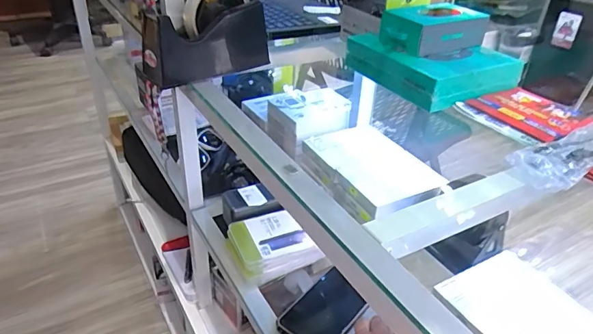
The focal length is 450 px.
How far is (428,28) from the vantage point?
0.537m

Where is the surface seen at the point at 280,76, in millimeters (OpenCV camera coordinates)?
(-38, -217, 1070)

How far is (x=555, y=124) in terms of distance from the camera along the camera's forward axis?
485mm

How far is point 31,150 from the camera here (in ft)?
5.810

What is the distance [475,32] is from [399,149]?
0.900 feet

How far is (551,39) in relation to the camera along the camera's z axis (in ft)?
7.592

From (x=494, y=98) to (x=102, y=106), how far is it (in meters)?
2.010

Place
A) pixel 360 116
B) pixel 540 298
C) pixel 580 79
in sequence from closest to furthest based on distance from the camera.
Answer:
pixel 540 298 → pixel 360 116 → pixel 580 79

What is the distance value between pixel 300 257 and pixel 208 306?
0.333 m

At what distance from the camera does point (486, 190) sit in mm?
391

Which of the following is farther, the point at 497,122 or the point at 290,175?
the point at 497,122

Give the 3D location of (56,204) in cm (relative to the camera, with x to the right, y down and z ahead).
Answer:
(-83.6, 13.0, 155.6)

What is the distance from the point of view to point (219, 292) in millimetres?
871

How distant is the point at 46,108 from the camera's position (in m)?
2.065

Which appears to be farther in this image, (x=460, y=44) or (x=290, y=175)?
(x=460, y=44)

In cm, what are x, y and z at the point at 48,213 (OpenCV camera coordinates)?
(-83.3, 15.5, 150.4)

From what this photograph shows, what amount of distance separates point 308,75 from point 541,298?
38.07 inches

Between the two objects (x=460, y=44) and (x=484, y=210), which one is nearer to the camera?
(x=484, y=210)

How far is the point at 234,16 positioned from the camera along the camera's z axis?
1.884ft

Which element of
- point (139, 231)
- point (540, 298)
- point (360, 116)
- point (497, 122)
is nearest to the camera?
point (497, 122)

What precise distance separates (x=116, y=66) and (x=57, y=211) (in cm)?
57.7

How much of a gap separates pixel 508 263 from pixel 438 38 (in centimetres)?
31.8

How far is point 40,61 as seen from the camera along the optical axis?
7.674 feet
